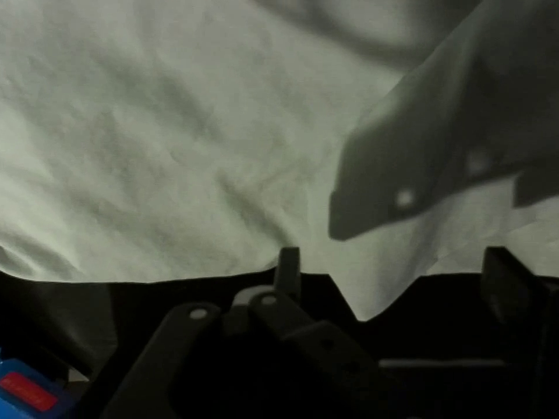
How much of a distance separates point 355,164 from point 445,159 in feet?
0.129

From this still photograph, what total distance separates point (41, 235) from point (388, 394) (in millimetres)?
235

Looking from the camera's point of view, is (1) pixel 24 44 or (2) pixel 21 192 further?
(2) pixel 21 192

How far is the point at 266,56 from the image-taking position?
0.178 metres

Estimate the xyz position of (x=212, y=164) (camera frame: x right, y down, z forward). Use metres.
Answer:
(-0.033, -0.022, 0.217)

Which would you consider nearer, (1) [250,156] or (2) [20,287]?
(1) [250,156]

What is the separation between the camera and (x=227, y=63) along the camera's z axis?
18.2 cm

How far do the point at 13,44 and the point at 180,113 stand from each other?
0.229 ft

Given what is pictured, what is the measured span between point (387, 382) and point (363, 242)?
4.89 inches

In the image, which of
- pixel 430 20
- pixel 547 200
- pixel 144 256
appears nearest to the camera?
pixel 430 20

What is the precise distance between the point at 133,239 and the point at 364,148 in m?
0.144

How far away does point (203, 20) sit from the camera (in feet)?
0.563

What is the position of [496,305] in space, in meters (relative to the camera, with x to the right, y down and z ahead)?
(0.076, 0.034, 0.144)

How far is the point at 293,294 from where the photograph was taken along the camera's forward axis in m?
0.128

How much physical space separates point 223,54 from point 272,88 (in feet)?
0.079

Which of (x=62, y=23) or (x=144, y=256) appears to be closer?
(x=62, y=23)

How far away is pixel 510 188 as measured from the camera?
0.201 metres

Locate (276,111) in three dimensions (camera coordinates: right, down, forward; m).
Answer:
(-0.001, -0.044, 0.194)

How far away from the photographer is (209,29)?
174 millimetres

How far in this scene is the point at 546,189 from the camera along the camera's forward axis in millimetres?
199

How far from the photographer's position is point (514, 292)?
0.429 feet

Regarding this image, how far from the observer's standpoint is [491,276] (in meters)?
0.148

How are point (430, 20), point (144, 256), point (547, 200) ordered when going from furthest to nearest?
point (144, 256), point (547, 200), point (430, 20)
